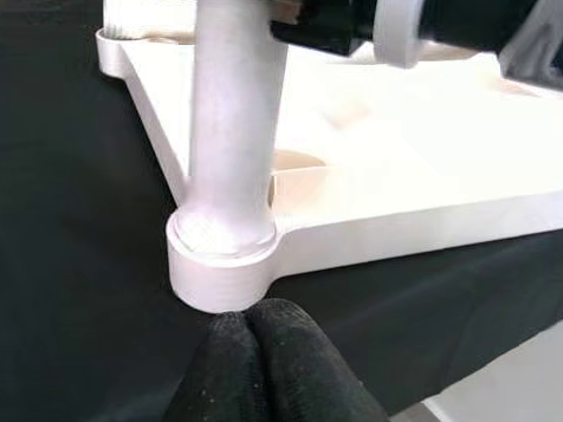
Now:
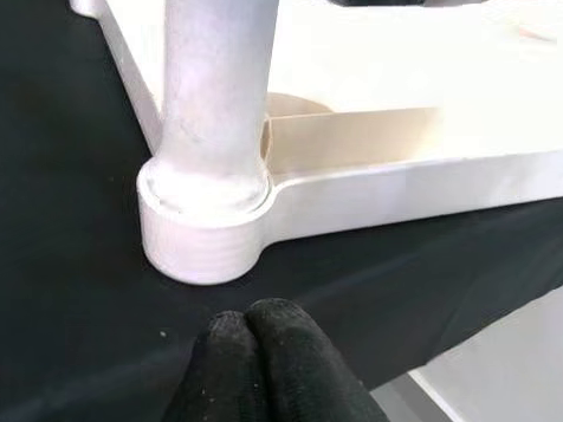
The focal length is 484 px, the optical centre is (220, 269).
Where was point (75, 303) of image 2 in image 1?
[120, 336]
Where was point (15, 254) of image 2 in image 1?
[69, 296]
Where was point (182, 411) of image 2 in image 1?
on the gripper
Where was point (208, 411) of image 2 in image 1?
on the gripper
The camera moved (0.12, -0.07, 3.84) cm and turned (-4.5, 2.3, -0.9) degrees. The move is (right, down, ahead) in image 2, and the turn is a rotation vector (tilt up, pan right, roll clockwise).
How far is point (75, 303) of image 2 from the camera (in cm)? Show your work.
Match in image 1: (120, 336)
Lens distortion: small
Without the rotation = (120, 336) rotated by (4.5, -2.3, 0.9) degrees = (100, 296)
Parallax in x = 100 - 75 = 25 px
Pixels from centre = 100 - 220 = -120 px
Depth = (focal length * move right - pixels from centre * move ahead) / parallax = (484 * 0.12 - (-120) * 3.84) / 25 = (58.08 - (-460.8)) / 25 = 518.88 / 25 = 20.8 cm
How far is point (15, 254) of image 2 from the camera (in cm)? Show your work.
Match in image 1: (69, 296)
Lens distortion: small
Without the rotation = (69, 296) rotated by (4.5, -2.3, 0.9) degrees = (47, 256)
Parallax in x = 47 - 15 = 32 px
Pixels from centre = 47 - 220 = -173 px
Depth = (focal length * move right - pixels from centre * move ahead) / parallax = (484 * 0.12 - (-173) * 3.84) / 32 = (58.08 - (-664.32)) / 32 = 722.4 / 32 = 22.6 cm
